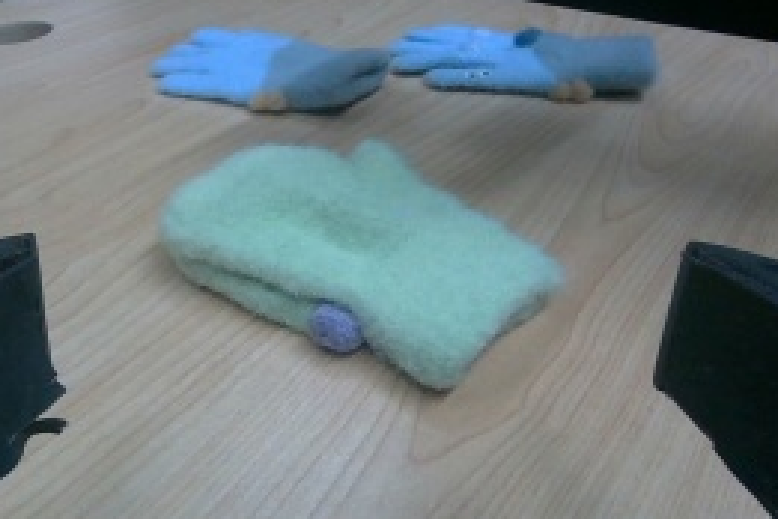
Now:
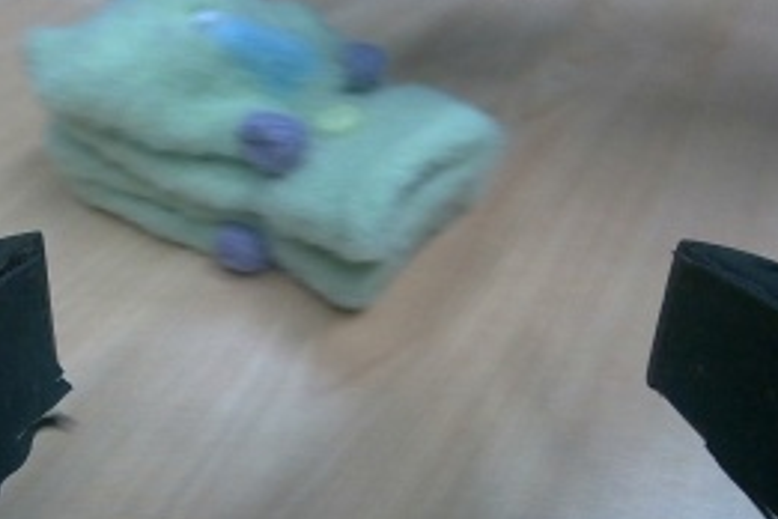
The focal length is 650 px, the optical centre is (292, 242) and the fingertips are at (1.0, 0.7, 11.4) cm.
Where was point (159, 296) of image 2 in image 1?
[262, 367]
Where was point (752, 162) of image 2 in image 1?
out of view
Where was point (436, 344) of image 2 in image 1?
[526, 422]
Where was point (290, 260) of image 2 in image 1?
[381, 342]
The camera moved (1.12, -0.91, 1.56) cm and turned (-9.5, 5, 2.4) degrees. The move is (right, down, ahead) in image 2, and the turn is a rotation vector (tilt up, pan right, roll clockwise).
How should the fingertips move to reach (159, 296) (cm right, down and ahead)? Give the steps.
In image 1: (262, 367)
Lens distortion: small
Without the rotation = (262, 367) rotated by (9.5, -5, -2.4) degrees = (209, 261)
Parallax in x = 209 - 159 = 50 px
Pixels from centre = 209 - 292 = -83 px
Depth = (focal length * move right - pixels from centre * move ahead) / parallax = (650 * 1.12 - (-83) * 1.56) / 50 = (728 - (-129.48)) / 50 = 857.48 / 50 = 17.1 cm
Right of the camera = (x - centre x) * depth / focal length = (159 - 292) * 17.1 / 650 = -3.5 cm
Down from the camera = (y - centre y) * depth / focal length = (296 - 242) * 17.1 / 650 = 1.4 cm
Offset = (right, down, depth) - fingertips = (-3.5, 1.4, 17.1) - (1.0, 0.7, 11.4) = (-4.5, 0.7, 5.7) cm
Between the fingers? no
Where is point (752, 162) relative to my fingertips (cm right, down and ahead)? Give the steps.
In image 1: out of view, so can't triangulate
Depth ~ 20.2 cm
Right of the camera ~ 14.5 cm
Down from the camera ~ -2.5 cm
Offset = (right, down, depth) - fingertips = (14.5, -2.5, 20.2) - (1.0, 0.7, 11.4) = (13.5, -3.2, 8.8) cm
Between the fingers? no
